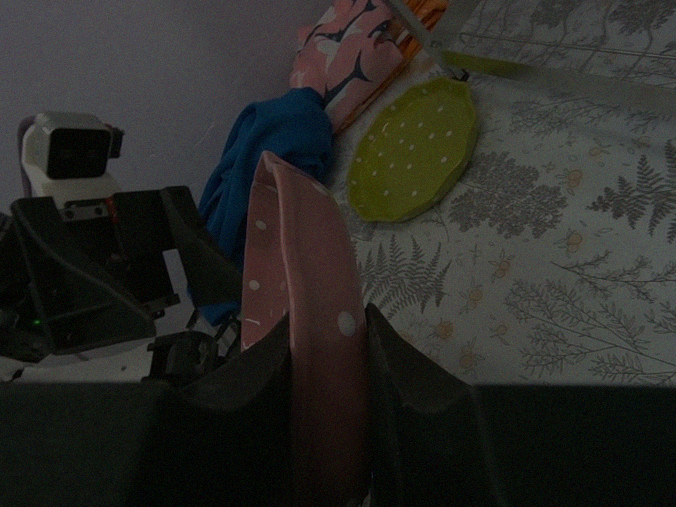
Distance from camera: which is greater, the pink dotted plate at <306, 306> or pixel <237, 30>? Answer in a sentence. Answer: Between the pink dotted plate at <306, 306> and pixel <237, 30>, the object deeper in the scene is pixel <237, 30>.
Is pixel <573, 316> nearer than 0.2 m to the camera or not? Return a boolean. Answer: false
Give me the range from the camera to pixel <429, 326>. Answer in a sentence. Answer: The distance from the camera to pixel <429, 326> is 0.405 m.
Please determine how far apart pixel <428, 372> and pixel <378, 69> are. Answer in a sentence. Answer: The segment joining pixel <428, 372> and pixel <378, 69> has a length of 0.578 m.
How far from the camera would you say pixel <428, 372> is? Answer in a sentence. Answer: The distance from the camera to pixel <428, 372> is 0.085 m.
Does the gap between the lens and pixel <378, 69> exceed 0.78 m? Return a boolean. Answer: false
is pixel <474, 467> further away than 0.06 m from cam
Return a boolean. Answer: false
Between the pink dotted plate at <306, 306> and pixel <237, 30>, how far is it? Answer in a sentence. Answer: Measured in 3D, the distance from pixel <237, 30> to the pink dotted plate at <306, 306> is 0.779 m.
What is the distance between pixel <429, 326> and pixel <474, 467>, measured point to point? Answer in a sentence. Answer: The straight-line distance between pixel <429, 326> and pixel <474, 467> is 0.376 m.
